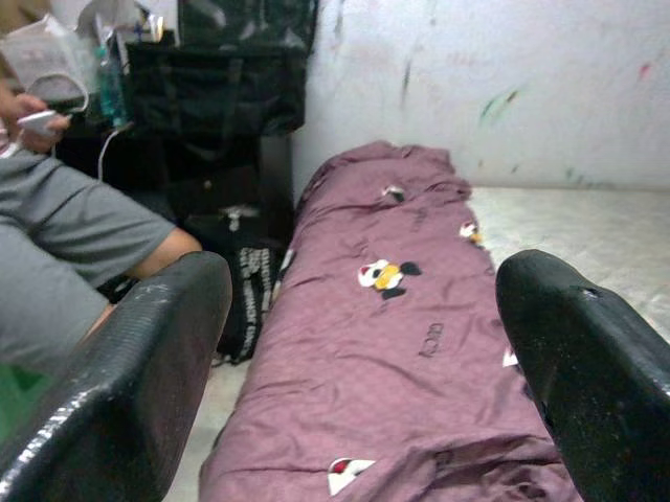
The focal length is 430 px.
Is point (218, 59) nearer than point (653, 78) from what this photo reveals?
Yes

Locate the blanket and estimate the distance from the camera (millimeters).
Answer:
(398, 345), 674 millimeters

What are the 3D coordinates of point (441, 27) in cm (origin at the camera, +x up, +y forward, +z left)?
(67.6, 128.5, -31.2)

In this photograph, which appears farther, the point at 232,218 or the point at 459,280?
the point at 232,218

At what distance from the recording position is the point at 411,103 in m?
1.384

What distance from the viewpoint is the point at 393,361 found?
0.639 m

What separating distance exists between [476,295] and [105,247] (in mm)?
717

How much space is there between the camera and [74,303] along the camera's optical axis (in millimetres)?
639

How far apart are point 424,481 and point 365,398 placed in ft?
0.533

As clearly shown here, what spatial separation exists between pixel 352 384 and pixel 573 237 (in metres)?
0.773

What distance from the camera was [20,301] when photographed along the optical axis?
1.986 ft

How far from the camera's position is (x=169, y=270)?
0.275 feet

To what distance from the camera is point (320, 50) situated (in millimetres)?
1343

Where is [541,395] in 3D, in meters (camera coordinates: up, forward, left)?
(-0.029, 0.084, -0.040)

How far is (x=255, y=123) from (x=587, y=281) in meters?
1.065

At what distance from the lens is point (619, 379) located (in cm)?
6.1

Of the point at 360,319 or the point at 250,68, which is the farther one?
the point at 250,68

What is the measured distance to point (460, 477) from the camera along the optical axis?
0.434 meters
